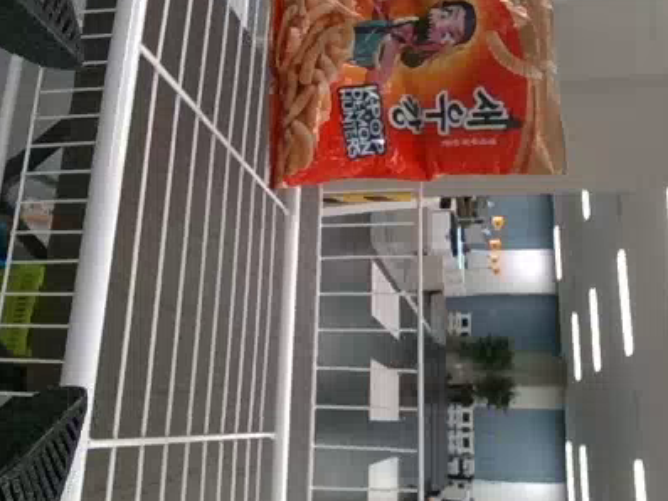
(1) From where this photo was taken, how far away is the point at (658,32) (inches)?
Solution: 58.9 in
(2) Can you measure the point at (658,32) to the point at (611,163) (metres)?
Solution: 0.489 m
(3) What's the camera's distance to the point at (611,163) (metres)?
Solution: 1.911 m
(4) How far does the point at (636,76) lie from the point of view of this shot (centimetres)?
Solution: 148.5 cm
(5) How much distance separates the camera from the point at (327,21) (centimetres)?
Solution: 47.1 cm
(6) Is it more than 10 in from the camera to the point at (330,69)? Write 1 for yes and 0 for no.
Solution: 1
